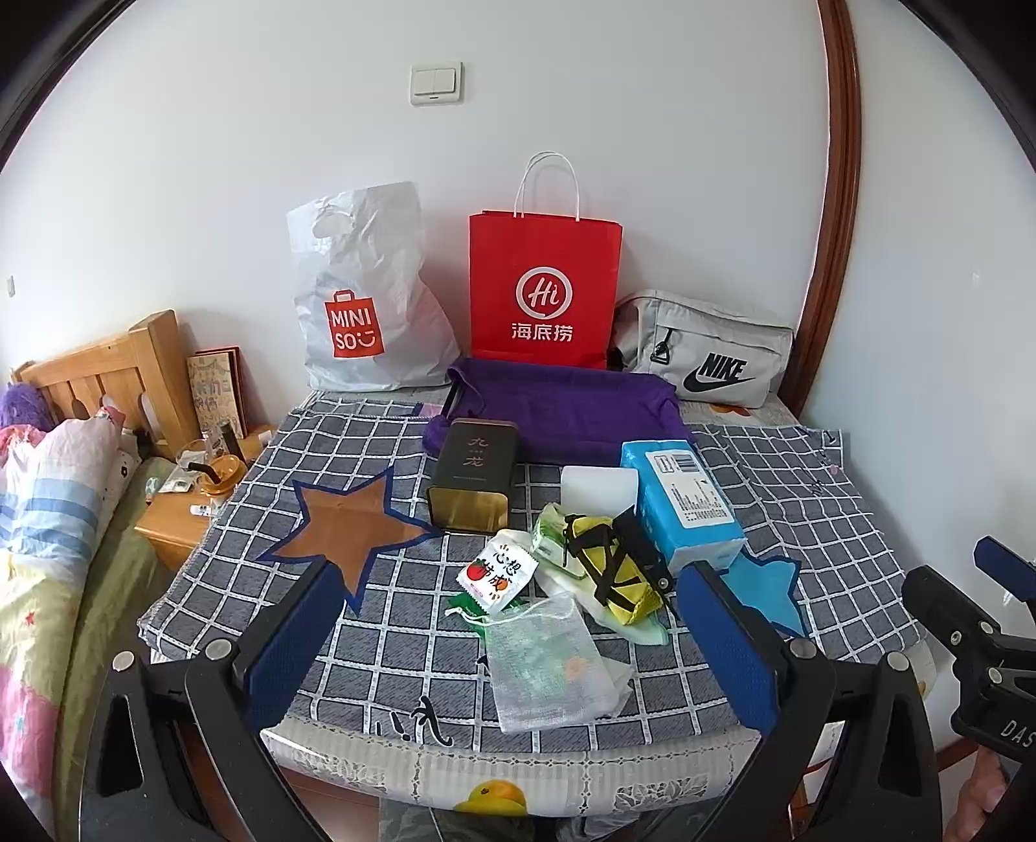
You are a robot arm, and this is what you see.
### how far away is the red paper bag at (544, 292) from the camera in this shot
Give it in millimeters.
Approximately 570 millimeters

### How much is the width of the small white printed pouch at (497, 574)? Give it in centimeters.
Approximately 6.2 centimeters

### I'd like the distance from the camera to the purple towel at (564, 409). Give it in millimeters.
Approximately 591 millimeters

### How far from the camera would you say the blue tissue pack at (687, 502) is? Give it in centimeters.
Approximately 36.7 centimeters

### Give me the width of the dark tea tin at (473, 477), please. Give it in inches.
Approximately 3.0 inches

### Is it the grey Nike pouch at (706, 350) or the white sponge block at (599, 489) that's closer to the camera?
The white sponge block

